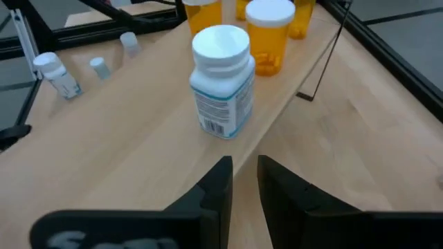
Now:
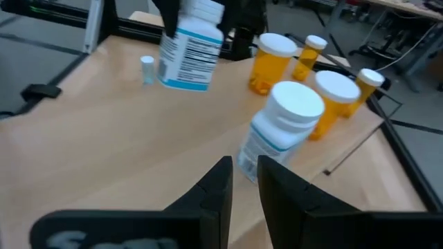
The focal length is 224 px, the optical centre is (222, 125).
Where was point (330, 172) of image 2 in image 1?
[313, 97]
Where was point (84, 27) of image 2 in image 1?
[22, 55]
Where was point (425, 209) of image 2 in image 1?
[412, 95]
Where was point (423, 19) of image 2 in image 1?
out of view
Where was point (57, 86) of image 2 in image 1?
[26, 123]
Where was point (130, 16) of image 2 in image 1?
[65, 24]
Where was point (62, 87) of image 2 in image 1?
[30, 123]
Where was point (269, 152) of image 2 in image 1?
[217, 105]
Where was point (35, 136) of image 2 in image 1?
[3, 181]
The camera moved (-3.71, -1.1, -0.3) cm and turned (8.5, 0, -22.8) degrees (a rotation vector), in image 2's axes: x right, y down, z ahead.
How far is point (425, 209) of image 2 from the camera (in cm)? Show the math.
Match in image 1: (412, 95)
Lens distortion: small
Without the rotation = (412, 95) rotated by (-8.5, 0, 22.8) degrees = (405, 205)
Shift in x = 405 − 425 = -20 px
Pixels from centre = 405 − 222 = 183 px
Depth = (focal length × move right − pixels from centre × move ahead) ÷ shift = (224 × (-3.71) − 183 × (-0.3)) ÷ (-20) = (-831.04 − (-54.9)) ÷ (-20) = -776.14 ÷ (-20) = 38.8 cm
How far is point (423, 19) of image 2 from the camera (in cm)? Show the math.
Match in image 1: out of view, so can't triangulate
Estimated depth ≈ 247.6 cm
